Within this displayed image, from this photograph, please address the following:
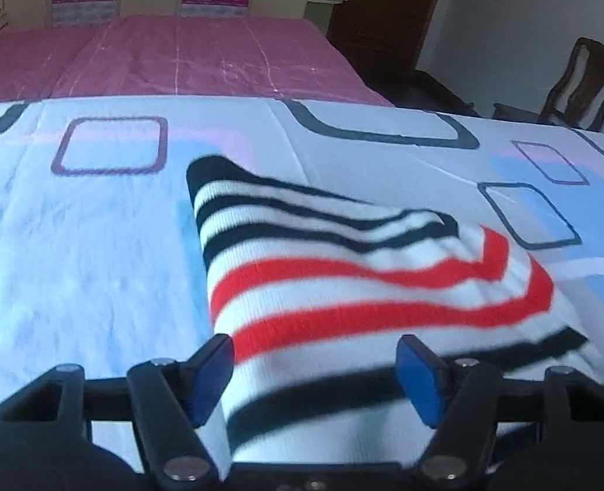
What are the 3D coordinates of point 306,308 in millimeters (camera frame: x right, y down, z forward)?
(2, 29, 197)

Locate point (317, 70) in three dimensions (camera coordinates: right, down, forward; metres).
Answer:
(0.047, -0.558, 1.312)

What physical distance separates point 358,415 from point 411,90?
3183 millimetres

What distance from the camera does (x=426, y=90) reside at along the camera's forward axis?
3049mm

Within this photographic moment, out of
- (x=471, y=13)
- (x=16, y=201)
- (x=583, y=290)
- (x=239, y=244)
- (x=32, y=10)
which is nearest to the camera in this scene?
(x=239, y=244)

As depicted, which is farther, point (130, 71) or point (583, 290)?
point (130, 71)

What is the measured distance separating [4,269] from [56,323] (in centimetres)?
6.5

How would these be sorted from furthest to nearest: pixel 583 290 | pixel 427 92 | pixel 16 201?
pixel 427 92
pixel 583 290
pixel 16 201

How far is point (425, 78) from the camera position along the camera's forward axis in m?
3.150

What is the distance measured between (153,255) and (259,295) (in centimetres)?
11.3

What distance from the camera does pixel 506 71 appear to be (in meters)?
2.431

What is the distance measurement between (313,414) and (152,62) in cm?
123.9

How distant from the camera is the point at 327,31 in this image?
2.775 metres

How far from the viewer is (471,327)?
0.213m

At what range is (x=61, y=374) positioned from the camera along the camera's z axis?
0.086 meters

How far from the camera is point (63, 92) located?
97.7 centimetres

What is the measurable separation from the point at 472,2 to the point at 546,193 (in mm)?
2890

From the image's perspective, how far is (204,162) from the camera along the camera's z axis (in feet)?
0.994

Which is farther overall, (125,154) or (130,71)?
(130,71)

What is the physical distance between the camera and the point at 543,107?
7.137ft

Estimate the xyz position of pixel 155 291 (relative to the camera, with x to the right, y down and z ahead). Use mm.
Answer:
(-89, 28, 255)

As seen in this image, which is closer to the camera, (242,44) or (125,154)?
(125,154)

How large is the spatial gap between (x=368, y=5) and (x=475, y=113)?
3.578 ft
